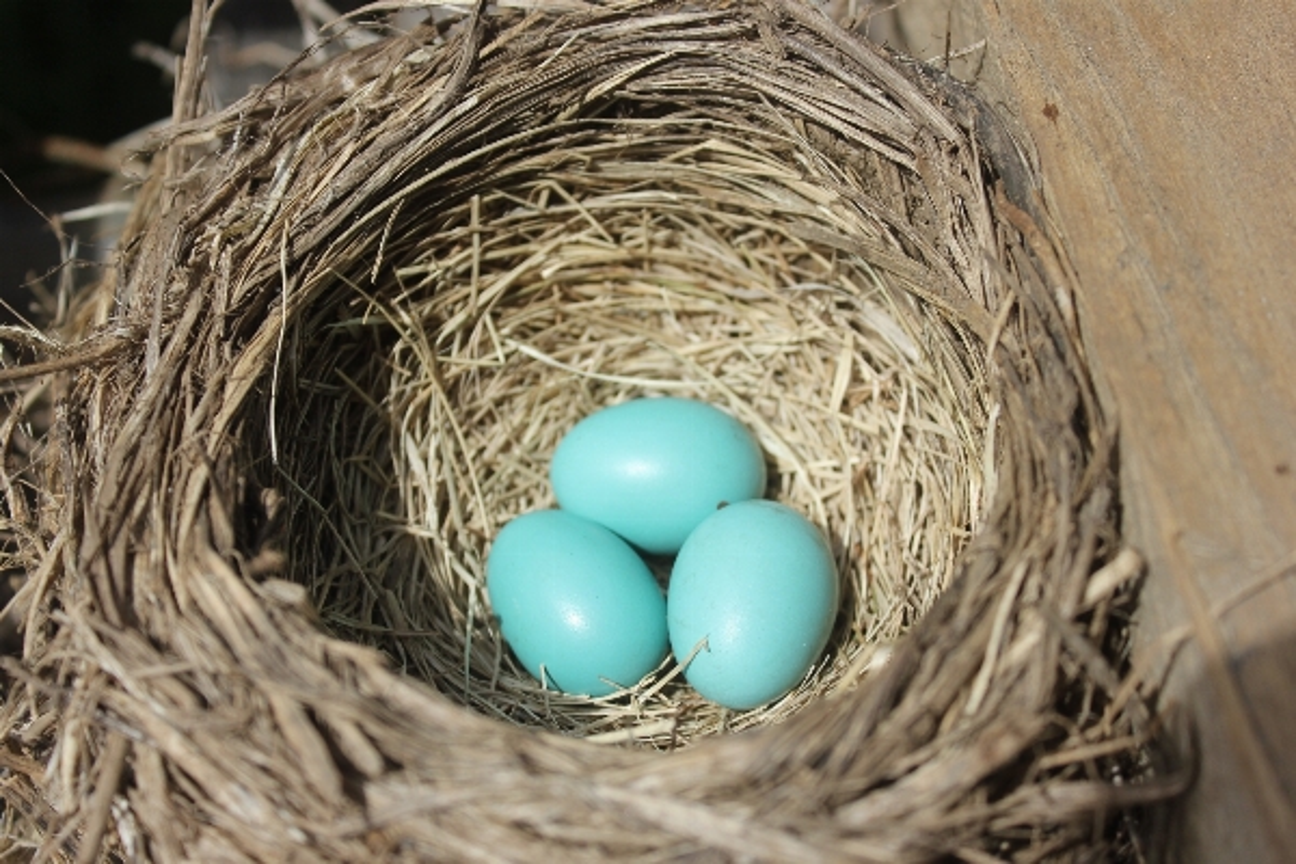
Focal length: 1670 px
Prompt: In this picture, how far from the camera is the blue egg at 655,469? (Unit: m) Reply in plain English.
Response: Looks like 0.218 m.

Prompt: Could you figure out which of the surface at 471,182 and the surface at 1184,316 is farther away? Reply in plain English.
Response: It would be the surface at 471,182.

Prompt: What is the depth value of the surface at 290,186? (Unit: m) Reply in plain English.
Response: Estimated at 0.208 m.

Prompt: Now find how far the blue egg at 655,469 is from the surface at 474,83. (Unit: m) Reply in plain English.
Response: 0.055 m or so.

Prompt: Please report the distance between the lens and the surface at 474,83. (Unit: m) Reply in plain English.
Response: Looks like 0.211 m.

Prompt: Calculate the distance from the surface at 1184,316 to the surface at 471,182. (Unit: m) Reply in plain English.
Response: Roughly 0.092 m.

